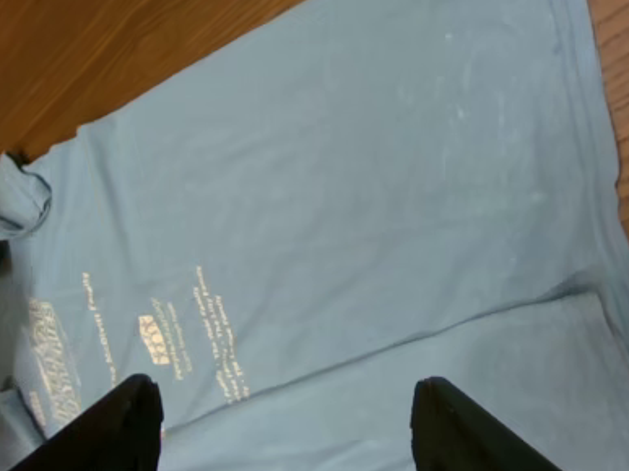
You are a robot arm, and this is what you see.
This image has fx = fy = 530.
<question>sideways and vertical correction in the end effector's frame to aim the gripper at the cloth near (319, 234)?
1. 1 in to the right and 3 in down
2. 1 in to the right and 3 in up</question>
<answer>1. 1 in to the right and 3 in down</answer>
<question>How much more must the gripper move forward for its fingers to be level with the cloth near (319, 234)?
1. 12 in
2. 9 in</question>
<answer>2. 9 in</answer>
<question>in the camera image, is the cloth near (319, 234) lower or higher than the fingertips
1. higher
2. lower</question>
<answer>1. higher</answer>
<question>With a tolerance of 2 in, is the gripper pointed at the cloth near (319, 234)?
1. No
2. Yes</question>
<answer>1. No</answer>
